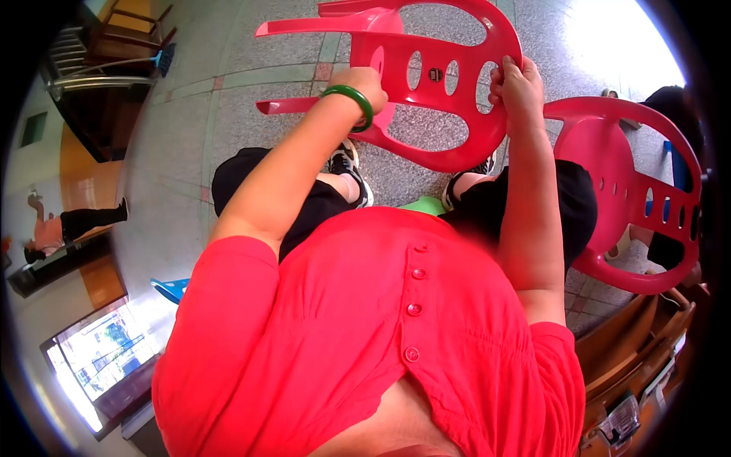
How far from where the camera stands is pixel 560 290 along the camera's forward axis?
20.8cm

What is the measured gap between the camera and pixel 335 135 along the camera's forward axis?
10.21 inches

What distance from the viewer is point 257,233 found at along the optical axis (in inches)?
9.33

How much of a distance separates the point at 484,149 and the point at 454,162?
80mm

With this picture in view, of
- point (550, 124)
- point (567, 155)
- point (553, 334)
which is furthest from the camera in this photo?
point (550, 124)

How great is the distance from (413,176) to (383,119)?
20.9cm

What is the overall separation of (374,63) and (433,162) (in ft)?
0.747

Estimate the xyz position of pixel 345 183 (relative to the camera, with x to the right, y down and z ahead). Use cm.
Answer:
(-3.6, -12.8, 65.3)

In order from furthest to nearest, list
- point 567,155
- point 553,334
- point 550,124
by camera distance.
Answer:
point 550,124 > point 567,155 > point 553,334

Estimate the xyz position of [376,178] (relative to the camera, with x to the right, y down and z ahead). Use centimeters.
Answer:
(5.8, -16.4, 75.6)

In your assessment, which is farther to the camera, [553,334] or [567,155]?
[567,155]

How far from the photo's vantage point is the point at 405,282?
0.685ft

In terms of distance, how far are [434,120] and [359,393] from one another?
72.4 cm

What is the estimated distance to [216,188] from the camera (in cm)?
41.1

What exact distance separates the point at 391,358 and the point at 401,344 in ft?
0.042

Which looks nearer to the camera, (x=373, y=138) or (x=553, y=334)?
(x=553, y=334)

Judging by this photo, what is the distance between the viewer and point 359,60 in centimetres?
36.9

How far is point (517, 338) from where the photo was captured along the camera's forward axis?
0.146 meters

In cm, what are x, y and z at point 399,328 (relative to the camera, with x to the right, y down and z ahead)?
(3.2, 7.8, 17.1)

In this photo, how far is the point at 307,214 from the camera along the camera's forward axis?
16.72 inches

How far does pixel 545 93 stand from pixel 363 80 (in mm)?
685

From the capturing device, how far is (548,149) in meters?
0.196
